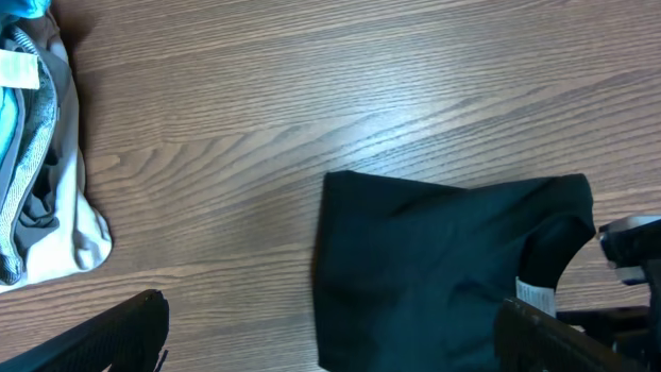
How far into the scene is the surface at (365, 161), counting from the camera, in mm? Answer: roughly 352 millimeters
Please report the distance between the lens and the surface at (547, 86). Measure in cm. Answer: roughly 35.0 centimeters
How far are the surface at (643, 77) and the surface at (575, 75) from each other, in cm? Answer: roughly 7.0 centimeters
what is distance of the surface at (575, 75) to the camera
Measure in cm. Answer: roughly 35.0 centimeters
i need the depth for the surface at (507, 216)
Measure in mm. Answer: roughly 337 millimeters
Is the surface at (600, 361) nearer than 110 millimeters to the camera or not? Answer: yes
